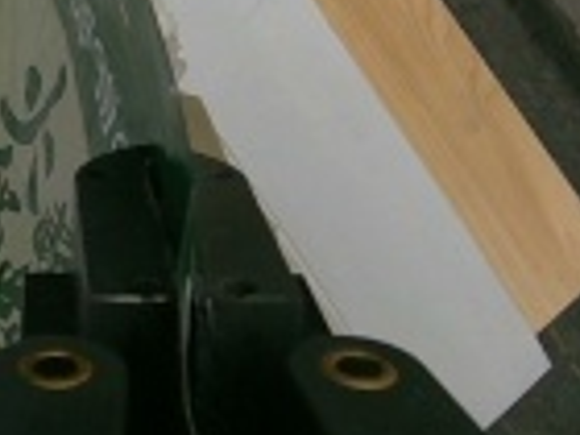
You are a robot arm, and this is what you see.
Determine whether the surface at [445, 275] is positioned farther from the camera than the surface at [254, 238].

Yep.

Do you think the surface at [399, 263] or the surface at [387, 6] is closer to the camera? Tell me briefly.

Going with the surface at [399, 263].

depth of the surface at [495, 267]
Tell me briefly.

Roughly 457 mm from the viewpoint.

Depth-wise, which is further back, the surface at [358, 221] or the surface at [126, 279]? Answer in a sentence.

The surface at [358, 221] is deeper.

